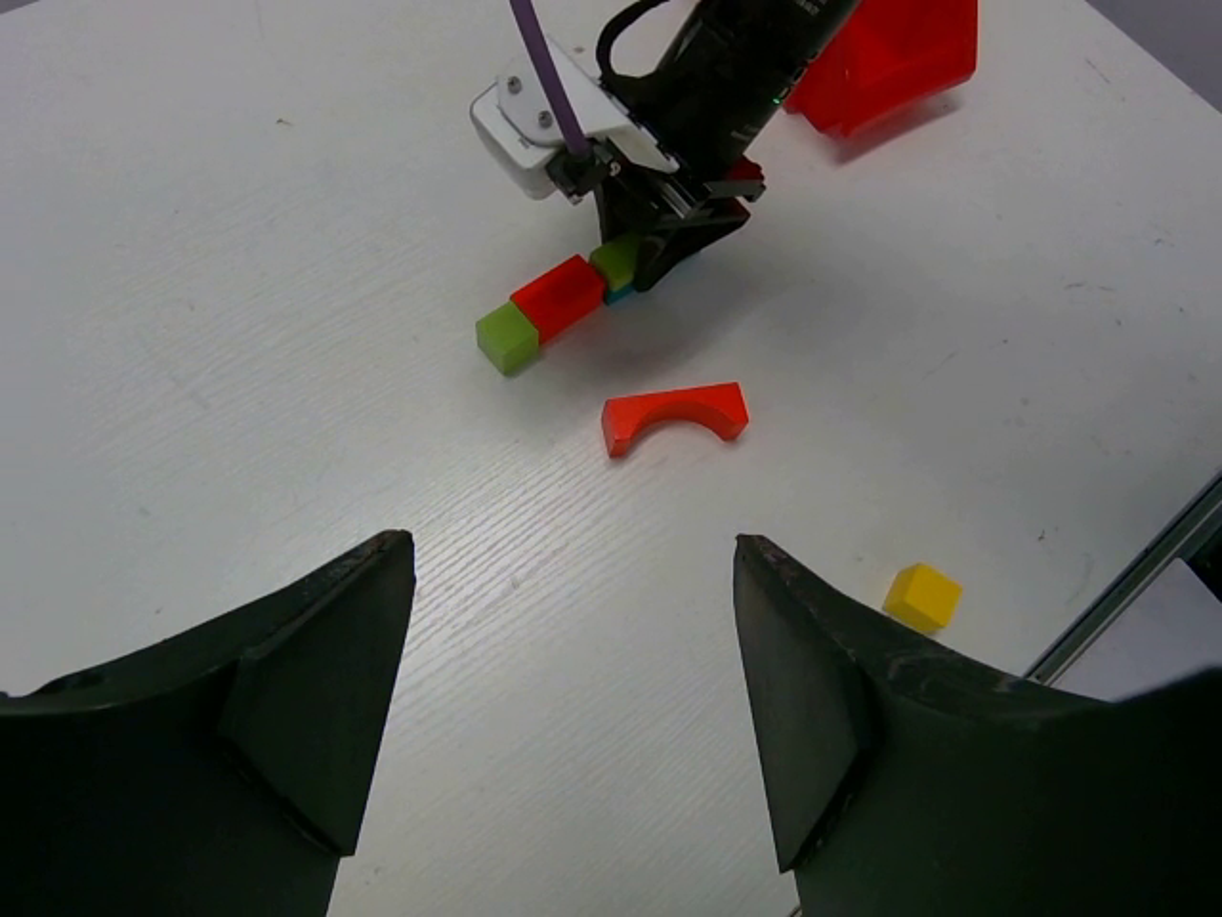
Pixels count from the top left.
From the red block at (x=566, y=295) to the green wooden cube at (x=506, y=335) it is 1.7 inches.
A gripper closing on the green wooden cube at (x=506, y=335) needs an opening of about 1.1 inches.
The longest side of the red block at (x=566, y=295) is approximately 1.9 inches.
